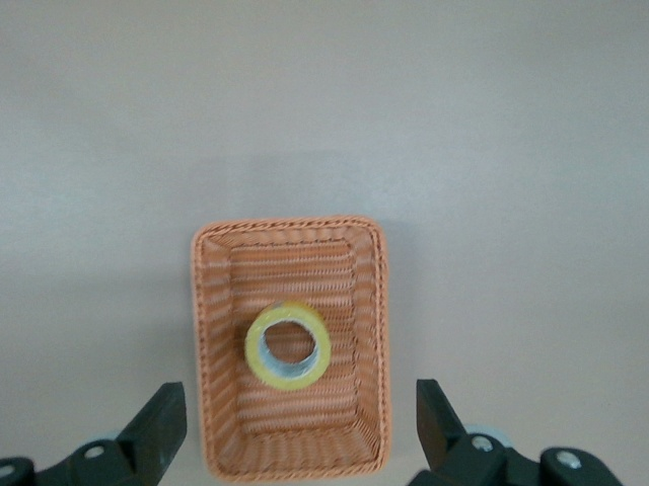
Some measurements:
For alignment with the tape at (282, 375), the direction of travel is left.
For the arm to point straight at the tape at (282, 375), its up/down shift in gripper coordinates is 6.1 inches down.
